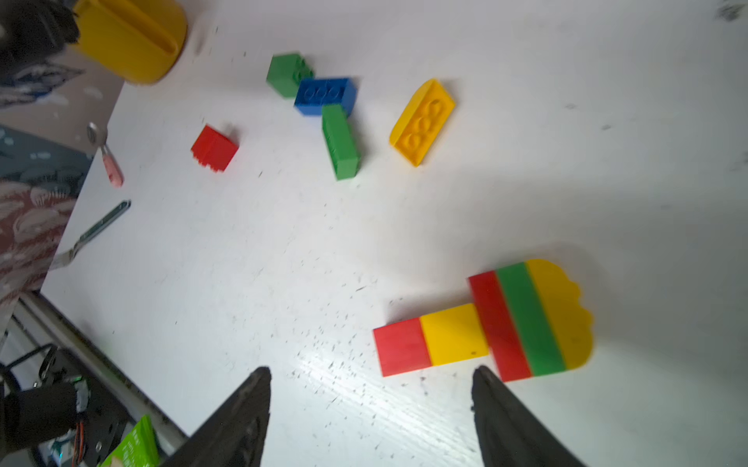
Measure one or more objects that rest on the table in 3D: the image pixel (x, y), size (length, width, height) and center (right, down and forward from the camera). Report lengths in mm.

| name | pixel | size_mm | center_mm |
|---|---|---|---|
| yellow toy block | [427, 112] | [64, 26, 37] | [45, -90, 234] |
| green toy block | [344, 156] | [65, 28, 36] | [-31, -85, 263] |

